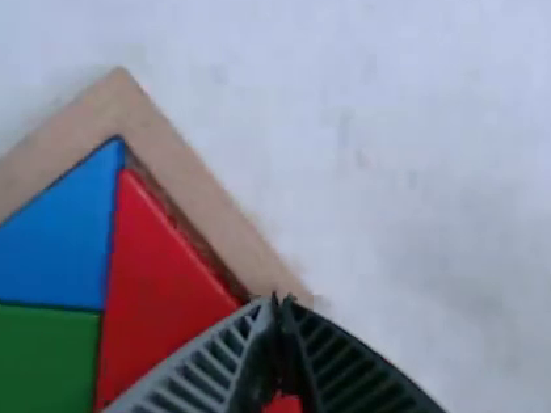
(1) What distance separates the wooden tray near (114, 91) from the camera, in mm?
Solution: Its depth is about 118 millimetres.
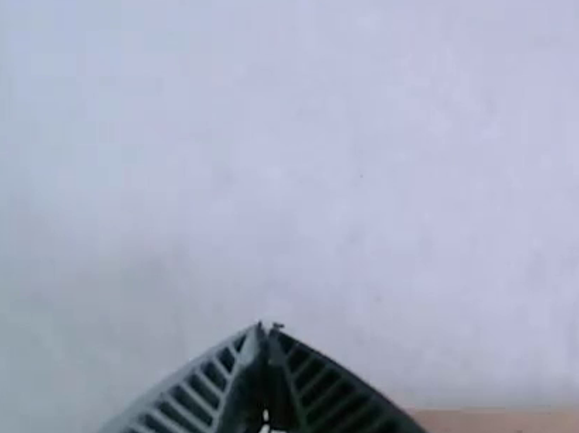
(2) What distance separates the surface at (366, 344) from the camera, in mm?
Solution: Its depth is about 164 millimetres.
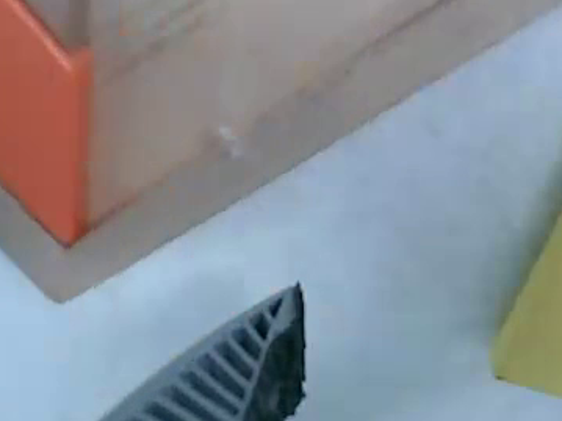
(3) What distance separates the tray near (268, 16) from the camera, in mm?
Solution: Its depth is about 123 millimetres.
